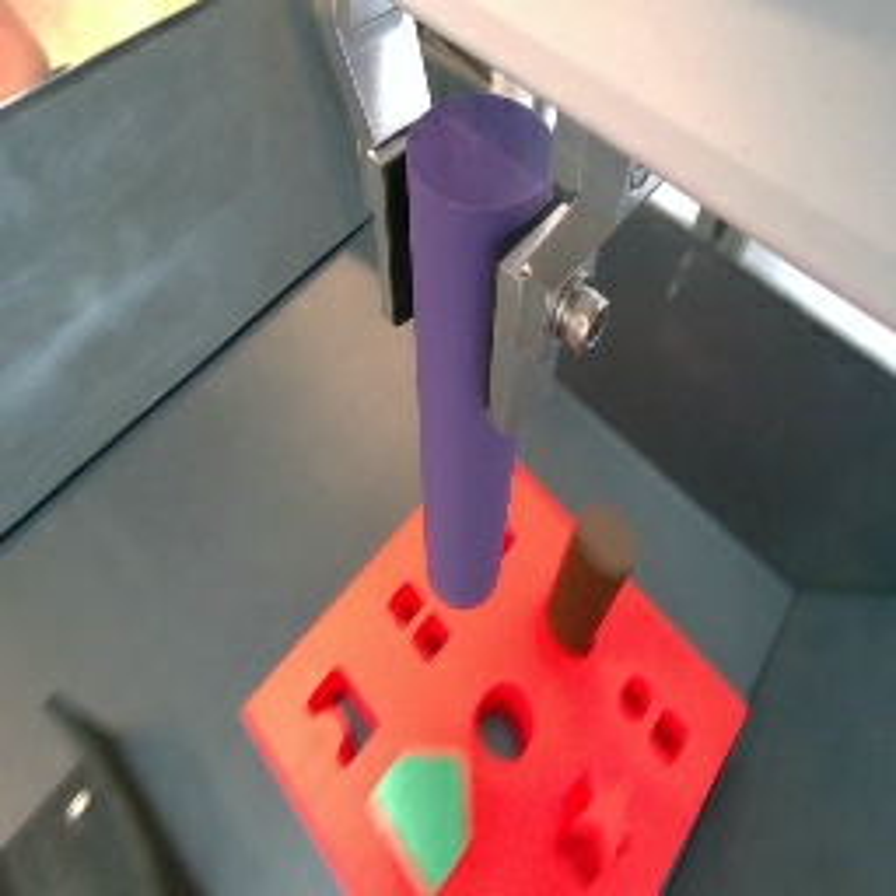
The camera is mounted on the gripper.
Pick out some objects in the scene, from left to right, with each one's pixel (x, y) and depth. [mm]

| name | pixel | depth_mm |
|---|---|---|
| green block | [421, 796] | 234 |
| red shape sorting board | [586, 775] | 293 |
| brown cylinder | [600, 554] | 282 |

